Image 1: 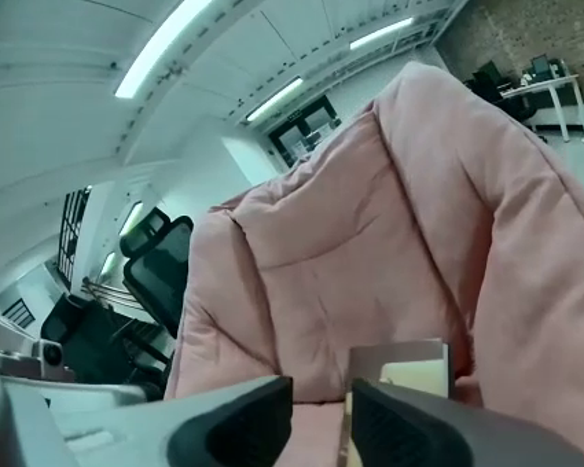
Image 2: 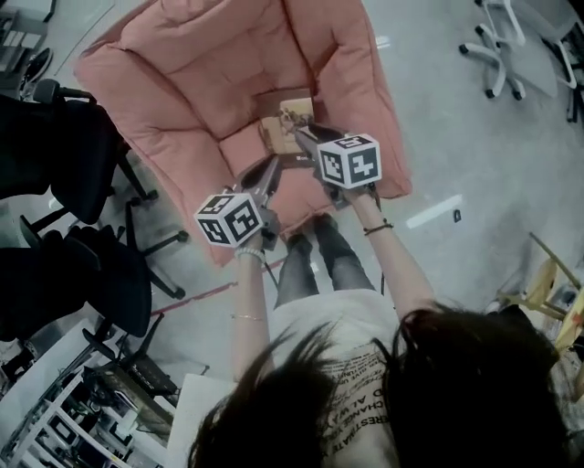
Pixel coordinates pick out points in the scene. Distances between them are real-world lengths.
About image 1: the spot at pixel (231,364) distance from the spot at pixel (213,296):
15cm
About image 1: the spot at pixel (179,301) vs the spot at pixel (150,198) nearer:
the spot at pixel (179,301)
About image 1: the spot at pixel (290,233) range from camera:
41cm
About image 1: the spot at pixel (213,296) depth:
42cm
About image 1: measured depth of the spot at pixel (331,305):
36cm
